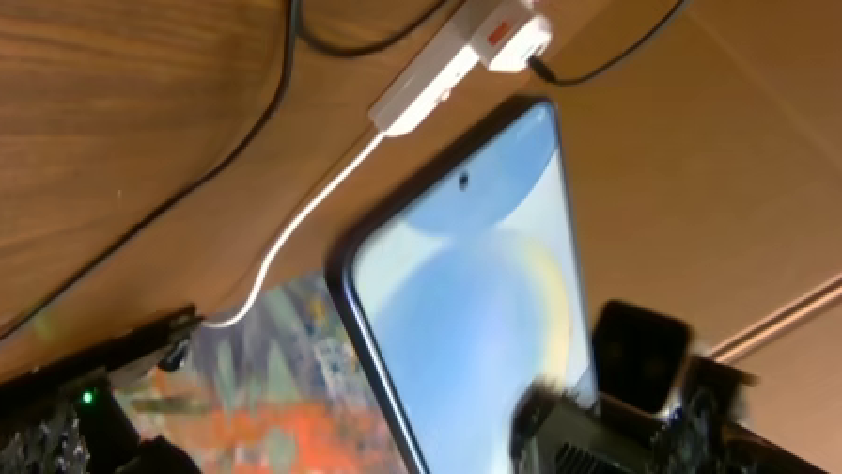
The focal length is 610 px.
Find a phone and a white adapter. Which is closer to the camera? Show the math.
Phone: pixel (453, 273), depth ≈ 14.1 cm
White adapter: pixel (497, 32), depth ≈ 42.6 cm
Depths: 14.1 < 42.6
Closer to the camera: phone
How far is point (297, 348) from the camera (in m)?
1.124
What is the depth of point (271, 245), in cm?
62.2
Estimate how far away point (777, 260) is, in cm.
72.1
